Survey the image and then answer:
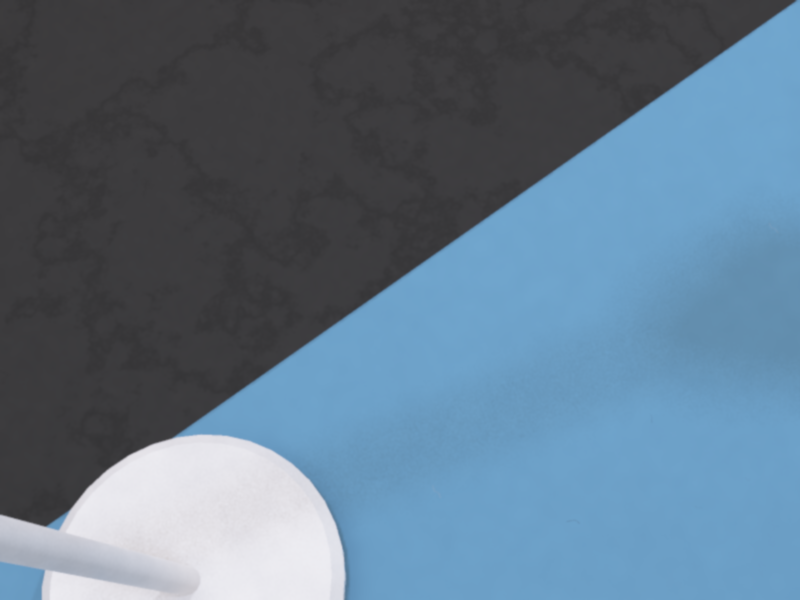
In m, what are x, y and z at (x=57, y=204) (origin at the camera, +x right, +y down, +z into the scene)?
(-0.520, -0.145, 1.459)

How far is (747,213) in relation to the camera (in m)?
0.48

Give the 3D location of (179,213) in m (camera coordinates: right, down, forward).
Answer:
(-0.333, -0.131, 1.451)

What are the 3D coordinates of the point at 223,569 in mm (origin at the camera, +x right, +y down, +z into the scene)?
(-72, 110, 392)

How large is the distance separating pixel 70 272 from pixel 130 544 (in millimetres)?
1090

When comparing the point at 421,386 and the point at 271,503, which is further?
the point at 421,386

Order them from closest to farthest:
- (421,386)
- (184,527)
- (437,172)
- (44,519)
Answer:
(184,527) → (421,386) → (44,519) → (437,172)

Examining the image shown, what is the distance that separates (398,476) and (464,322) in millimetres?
81

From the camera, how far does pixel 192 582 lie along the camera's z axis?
1.253 feet

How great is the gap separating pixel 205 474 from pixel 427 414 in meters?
0.10

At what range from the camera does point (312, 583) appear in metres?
0.39

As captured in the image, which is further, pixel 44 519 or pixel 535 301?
pixel 44 519

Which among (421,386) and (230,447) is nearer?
(230,447)

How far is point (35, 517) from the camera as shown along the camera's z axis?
4.132ft

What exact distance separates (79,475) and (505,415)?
3.238ft

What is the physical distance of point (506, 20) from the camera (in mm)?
1605

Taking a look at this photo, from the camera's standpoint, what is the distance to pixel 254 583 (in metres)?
0.39

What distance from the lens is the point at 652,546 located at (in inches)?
16.24

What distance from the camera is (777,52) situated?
52.4 centimetres

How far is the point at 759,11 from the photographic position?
1610 mm

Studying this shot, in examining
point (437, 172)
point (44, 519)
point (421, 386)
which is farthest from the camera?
point (437, 172)

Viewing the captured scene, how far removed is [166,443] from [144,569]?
0.280ft

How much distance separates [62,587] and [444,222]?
109.8cm
